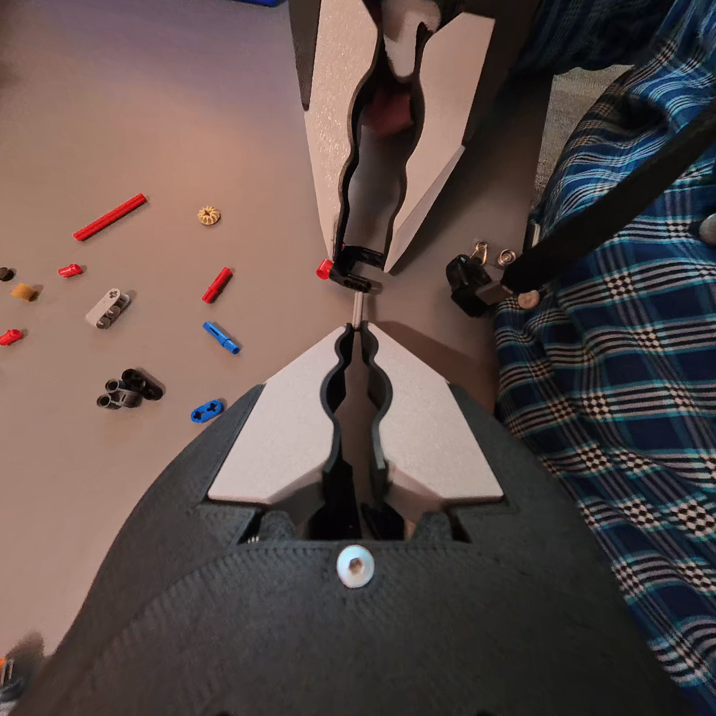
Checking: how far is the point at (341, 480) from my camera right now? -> 14.4 cm
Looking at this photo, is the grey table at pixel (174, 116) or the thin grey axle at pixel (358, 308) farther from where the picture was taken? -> the grey table
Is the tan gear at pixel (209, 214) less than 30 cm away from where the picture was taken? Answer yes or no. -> yes
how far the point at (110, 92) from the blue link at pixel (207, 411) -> 26.3 cm
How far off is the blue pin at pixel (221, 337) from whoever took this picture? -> 16.2 cm
